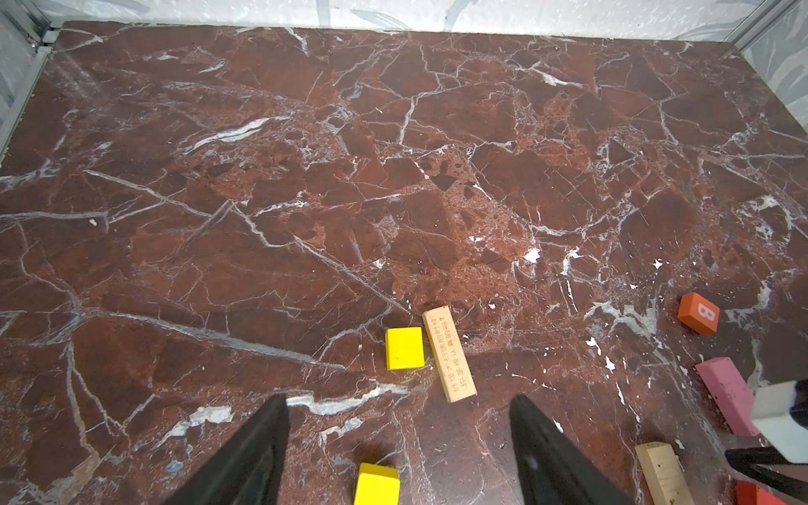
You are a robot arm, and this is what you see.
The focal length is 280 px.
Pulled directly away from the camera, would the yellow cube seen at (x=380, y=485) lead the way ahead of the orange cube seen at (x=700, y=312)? No
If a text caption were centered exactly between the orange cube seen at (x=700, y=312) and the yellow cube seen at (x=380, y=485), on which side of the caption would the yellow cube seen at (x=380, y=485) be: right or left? Left
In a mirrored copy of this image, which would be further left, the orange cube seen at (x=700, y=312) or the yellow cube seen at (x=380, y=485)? The orange cube
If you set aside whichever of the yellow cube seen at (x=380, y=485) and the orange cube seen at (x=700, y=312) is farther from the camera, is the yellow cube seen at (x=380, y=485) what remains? Yes
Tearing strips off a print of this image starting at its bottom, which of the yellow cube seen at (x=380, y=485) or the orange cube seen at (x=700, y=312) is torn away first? The yellow cube
